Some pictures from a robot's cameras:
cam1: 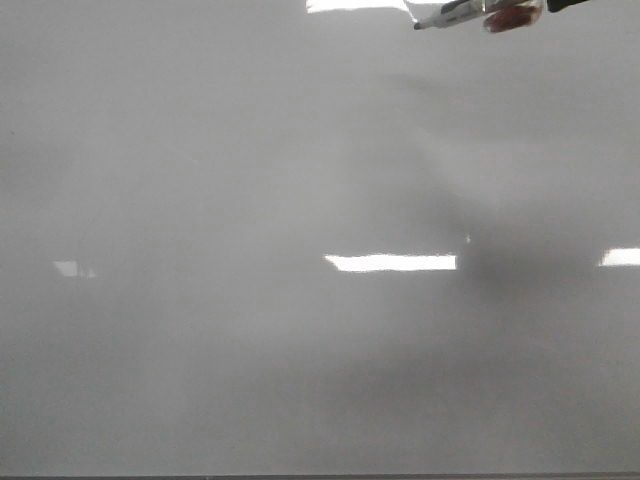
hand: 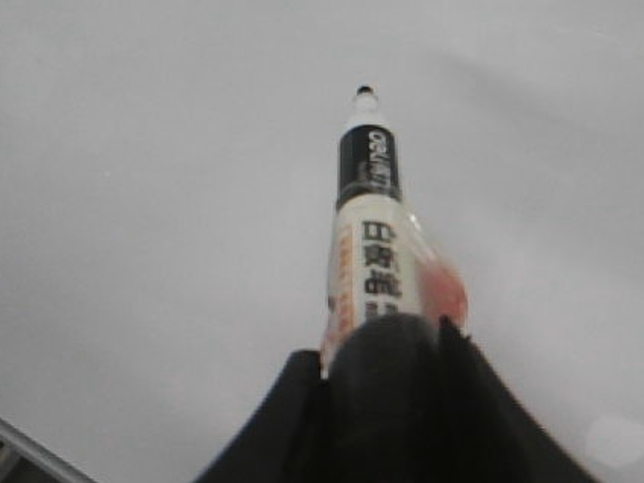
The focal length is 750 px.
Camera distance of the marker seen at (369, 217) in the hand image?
About 0.152 m.
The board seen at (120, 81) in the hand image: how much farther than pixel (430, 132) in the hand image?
About 0.077 m.
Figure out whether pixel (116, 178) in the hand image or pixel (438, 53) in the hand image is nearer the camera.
Pixel (438, 53) in the hand image.
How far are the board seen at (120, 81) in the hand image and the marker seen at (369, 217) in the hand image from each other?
About 0.264 m.
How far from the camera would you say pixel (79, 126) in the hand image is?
About 0.389 m.
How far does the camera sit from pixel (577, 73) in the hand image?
About 0.282 m.
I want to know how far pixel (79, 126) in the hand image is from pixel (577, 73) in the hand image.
About 0.247 m.
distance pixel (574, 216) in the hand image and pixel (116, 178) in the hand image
About 0.222 m.
